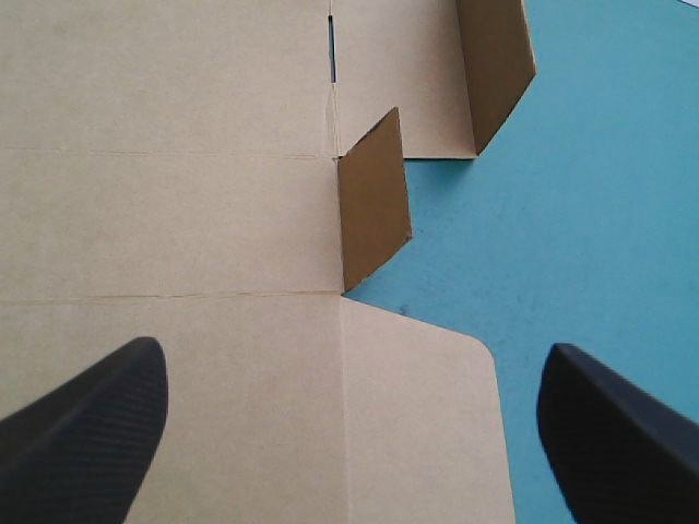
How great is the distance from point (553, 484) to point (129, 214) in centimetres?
31.6

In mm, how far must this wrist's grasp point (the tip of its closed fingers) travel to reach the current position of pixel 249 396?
221

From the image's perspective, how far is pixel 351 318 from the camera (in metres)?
0.350

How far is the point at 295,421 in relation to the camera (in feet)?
1.063

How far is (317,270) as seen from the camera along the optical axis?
0.358m

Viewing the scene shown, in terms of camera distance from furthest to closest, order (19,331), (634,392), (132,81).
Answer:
(132,81), (19,331), (634,392)

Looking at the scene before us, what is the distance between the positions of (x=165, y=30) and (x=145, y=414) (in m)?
0.362

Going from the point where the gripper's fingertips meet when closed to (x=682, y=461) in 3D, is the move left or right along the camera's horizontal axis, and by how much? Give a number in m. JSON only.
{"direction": "right", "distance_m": 0.045}

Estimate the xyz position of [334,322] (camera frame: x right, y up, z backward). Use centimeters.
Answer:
(-0.9, -5.5, -34.8)

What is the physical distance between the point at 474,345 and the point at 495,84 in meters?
0.176

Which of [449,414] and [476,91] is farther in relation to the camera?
[476,91]

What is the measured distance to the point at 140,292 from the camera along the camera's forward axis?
0.336 meters

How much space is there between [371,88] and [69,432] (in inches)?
14.41

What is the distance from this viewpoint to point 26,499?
0.072 m

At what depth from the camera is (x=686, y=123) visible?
44.6 centimetres

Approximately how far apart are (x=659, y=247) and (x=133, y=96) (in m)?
0.395

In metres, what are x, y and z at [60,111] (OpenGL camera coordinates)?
(-0.195, 0.085, -0.369)

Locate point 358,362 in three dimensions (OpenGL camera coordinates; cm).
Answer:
(0.7, -8.0, -34.1)

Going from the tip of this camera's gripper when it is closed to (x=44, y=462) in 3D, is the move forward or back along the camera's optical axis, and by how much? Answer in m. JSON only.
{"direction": "back", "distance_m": 0.046}

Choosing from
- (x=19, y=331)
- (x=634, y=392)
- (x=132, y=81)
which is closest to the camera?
(x=634, y=392)

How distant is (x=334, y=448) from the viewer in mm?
322

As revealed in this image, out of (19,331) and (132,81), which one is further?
(132,81)

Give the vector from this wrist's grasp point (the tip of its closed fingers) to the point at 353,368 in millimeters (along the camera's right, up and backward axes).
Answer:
(2, -51, -217)

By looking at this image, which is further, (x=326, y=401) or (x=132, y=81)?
(x=132, y=81)

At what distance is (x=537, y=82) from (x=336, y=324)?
260mm

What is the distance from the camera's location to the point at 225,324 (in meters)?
0.337

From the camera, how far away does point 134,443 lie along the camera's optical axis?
10.6 cm
